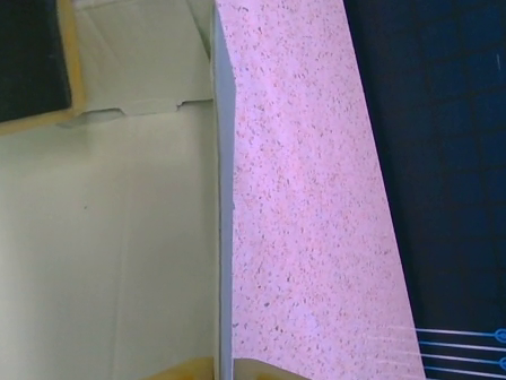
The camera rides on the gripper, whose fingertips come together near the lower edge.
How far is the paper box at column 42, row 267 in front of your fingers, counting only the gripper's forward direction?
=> approximately 46 mm
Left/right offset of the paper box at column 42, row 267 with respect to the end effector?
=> left by 56 mm
